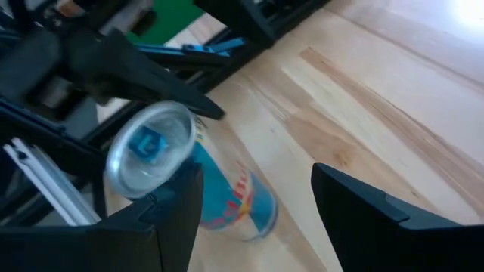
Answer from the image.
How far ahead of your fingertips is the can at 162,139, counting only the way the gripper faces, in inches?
0.7 in.
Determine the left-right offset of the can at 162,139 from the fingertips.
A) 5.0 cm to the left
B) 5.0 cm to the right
A)
